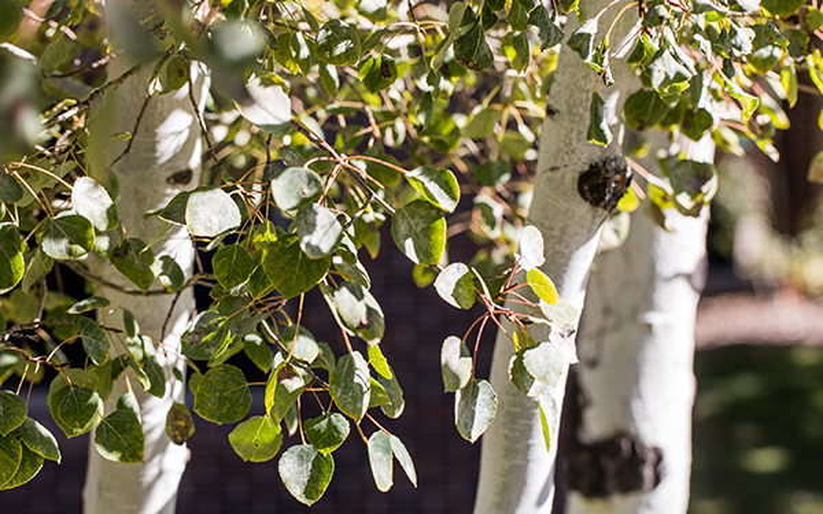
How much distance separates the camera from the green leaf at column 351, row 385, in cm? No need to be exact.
60
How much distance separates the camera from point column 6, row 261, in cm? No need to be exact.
61
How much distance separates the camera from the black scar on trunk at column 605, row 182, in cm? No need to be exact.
78
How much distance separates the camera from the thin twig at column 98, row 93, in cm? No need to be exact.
70
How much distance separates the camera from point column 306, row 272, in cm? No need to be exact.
57
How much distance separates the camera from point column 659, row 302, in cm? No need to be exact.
103
